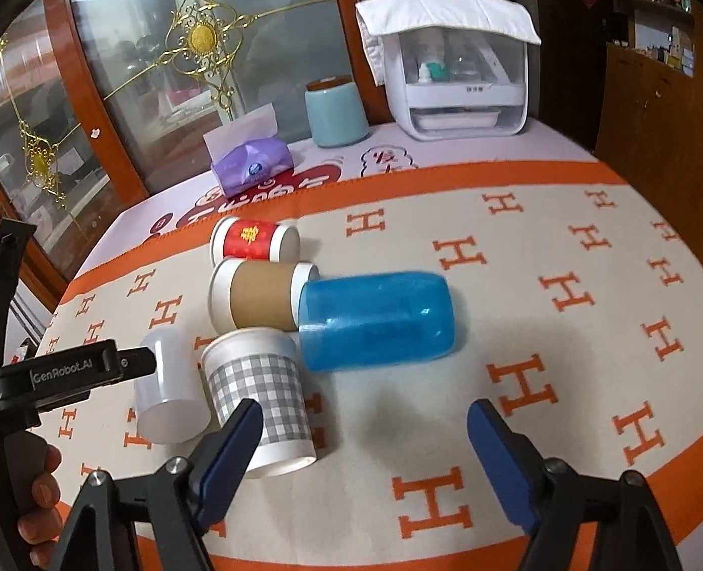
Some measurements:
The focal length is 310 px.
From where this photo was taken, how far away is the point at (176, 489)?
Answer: Maybe 5.8 centimetres.
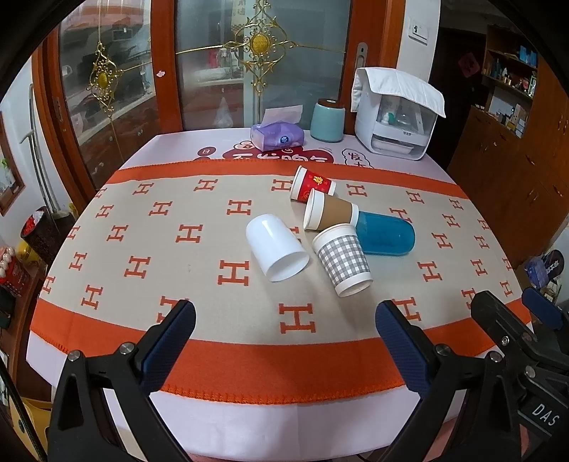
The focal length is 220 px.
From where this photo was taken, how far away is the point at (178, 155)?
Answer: Maybe 56.1 centimetres.
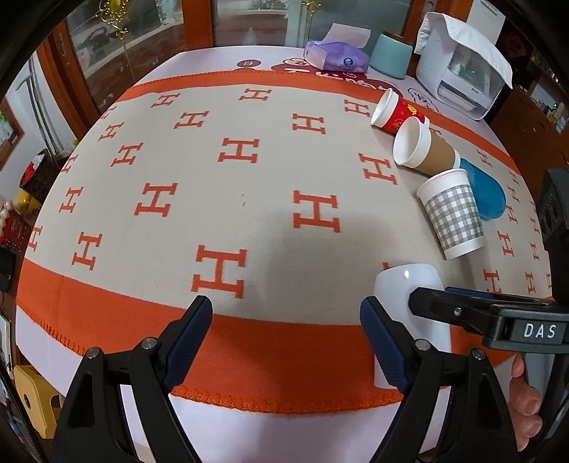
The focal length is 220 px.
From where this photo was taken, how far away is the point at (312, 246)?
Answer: Maybe 19.6 centimetres.
